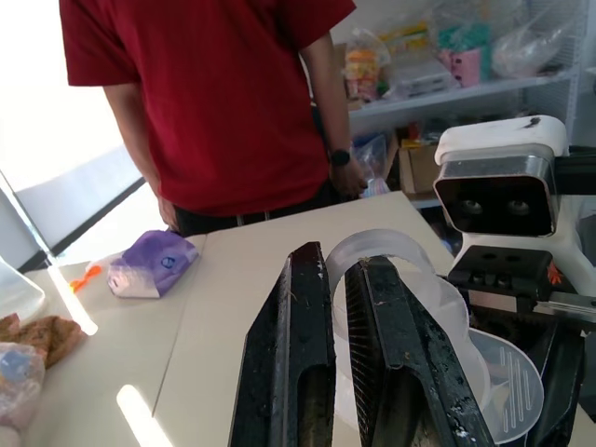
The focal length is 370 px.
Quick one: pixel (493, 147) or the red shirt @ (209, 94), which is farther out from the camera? It would be the red shirt @ (209, 94).
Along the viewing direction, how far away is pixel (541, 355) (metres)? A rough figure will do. Estimated at 0.13 metres.
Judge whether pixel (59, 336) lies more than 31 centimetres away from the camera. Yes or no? yes
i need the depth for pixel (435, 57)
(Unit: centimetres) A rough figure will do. Somewhere near 155 centimetres.
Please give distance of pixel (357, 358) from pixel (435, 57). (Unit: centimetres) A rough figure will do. Estimated: 174 centimetres.
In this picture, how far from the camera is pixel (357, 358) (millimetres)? 77 millimetres.
